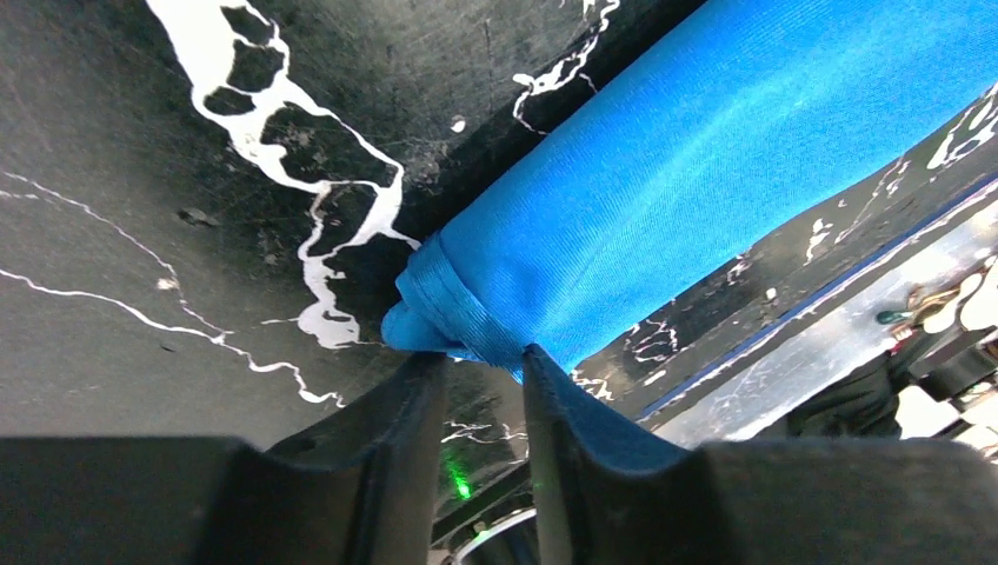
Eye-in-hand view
Input: What left-right shift would put the TCP in line with the cloth at column 787, row 91 (cm)? Return JSON. Count right as positive.
Output: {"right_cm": 5.9}
Input: how far is the cloth at column 787, row 91 in front of gripper along the direction its pointing
I need it in cm. Return JSON.
Output: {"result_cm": 0.8}
